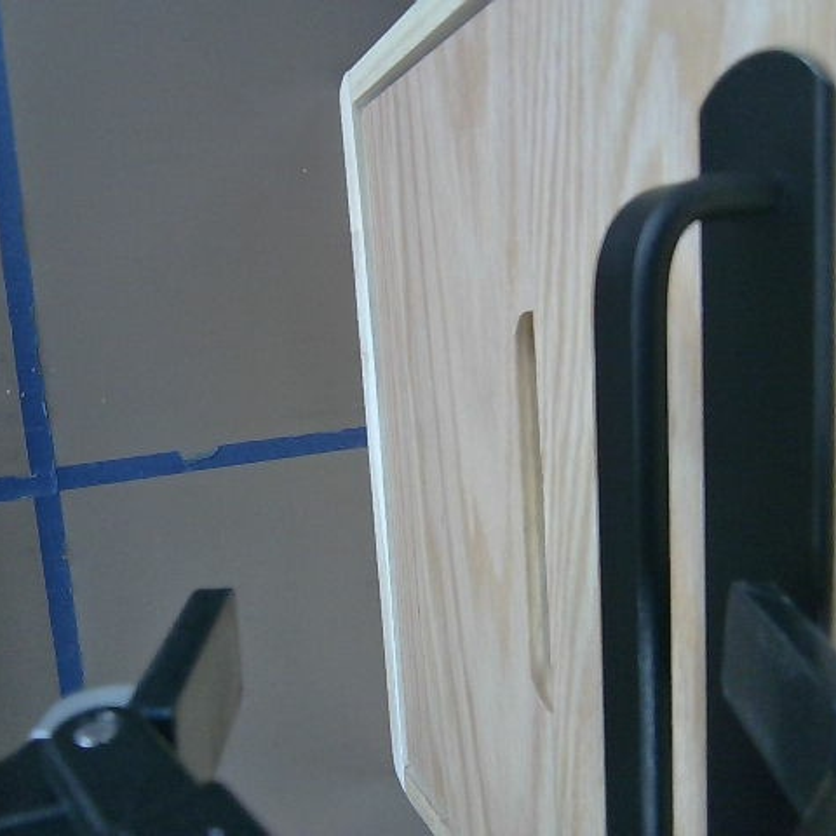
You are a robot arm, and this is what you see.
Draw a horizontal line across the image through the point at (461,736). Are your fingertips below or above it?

Above

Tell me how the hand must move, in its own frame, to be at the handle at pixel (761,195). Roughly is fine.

Right by 5 centimetres, then up by 8 centimetres, then forward by 1 centimetre

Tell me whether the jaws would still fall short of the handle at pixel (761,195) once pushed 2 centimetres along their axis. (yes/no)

No

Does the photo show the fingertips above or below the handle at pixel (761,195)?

Below

